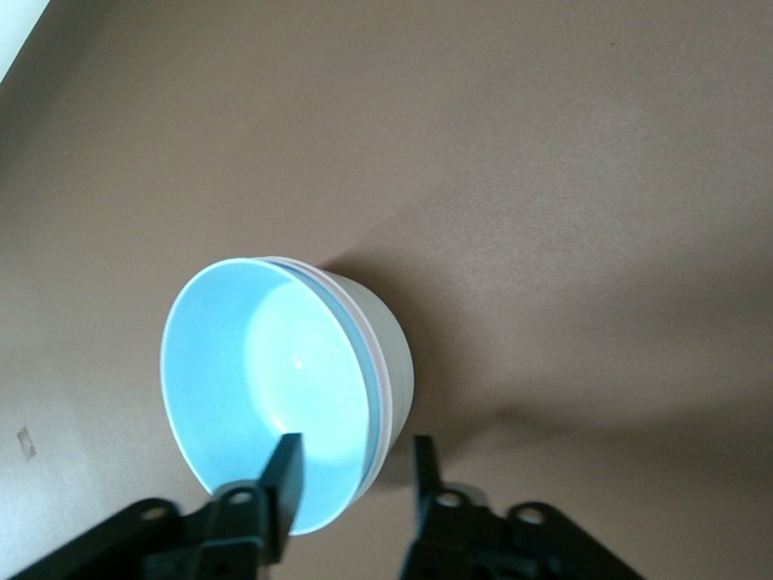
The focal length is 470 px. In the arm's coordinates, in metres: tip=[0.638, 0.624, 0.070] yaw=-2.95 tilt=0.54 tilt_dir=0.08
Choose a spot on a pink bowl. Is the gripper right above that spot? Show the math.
Pink bowl: at (384, 386)
Where the gripper would land: (446, 404)
Error right in the picture ≈ -0.009 m
Error up in the picture ≈ 0.019 m
Picture right, in the arm's axes = (cos(yaw), sin(yaw)) = (cos(-2.95), sin(-2.95)) = (-0.982, -0.190)
Picture up, in the arm's axes = (-sin(yaw), cos(yaw)) = (0.190, -0.982)
Move = error right · picture right + error up · picture up = -0.009 · (-0.982, -0.190) + 0.019 · (0.190, -0.982) = (0.012, -0.017) m
Target = tip + move = (0.638, 0.624) + (0.012, -0.017) = (0.650, 0.607) m
Distance to move = √(0.012² + (-0.017)²) = 0.021 m
Lined up (within 0.02 m)? 0.021 ≥ 0.02, so no
